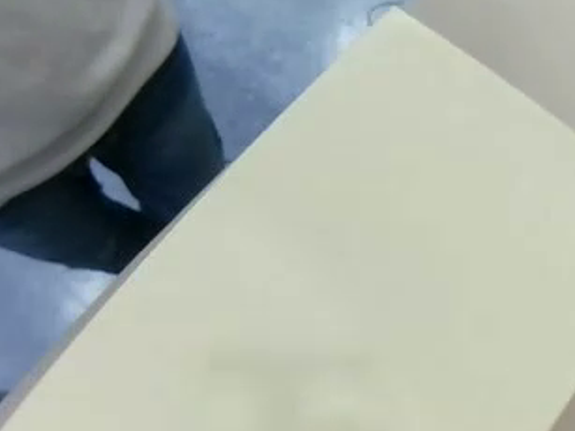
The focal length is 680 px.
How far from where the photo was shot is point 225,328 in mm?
331

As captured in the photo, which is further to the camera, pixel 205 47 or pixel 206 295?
pixel 205 47

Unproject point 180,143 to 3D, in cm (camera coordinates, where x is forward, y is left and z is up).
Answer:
(88.5, 14.0, 9.6)

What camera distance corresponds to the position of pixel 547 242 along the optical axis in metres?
0.34

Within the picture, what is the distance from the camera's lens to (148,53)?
66.0 cm

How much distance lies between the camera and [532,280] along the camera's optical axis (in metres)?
0.34

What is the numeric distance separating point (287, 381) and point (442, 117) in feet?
0.55

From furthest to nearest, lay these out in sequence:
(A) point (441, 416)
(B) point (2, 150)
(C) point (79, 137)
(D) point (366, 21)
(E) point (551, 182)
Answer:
(D) point (366, 21)
(C) point (79, 137)
(B) point (2, 150)
(E) point (551, 182)
(A) point (441, 416)

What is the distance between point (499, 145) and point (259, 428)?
19.8 cm

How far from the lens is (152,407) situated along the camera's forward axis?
31.7 centimetres

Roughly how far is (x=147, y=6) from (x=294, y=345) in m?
0.42

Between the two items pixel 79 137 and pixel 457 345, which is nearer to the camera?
pixel 457 345

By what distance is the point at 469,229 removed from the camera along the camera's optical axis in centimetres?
34.6

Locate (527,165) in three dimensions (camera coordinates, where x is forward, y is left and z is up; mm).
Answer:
(358, -131, 29)

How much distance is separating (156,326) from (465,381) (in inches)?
6.13

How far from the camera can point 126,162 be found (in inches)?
34.18

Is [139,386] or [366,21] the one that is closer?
[139,386]

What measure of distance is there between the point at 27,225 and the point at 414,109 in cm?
53.6

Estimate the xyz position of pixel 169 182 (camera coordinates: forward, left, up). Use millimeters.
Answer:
(954, 167, 48)

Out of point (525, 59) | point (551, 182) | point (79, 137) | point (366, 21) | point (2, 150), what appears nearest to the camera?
point (551, 182)

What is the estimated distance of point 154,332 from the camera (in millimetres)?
330

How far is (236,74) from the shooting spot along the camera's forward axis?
5.187 ft

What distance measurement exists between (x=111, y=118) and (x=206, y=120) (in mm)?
295
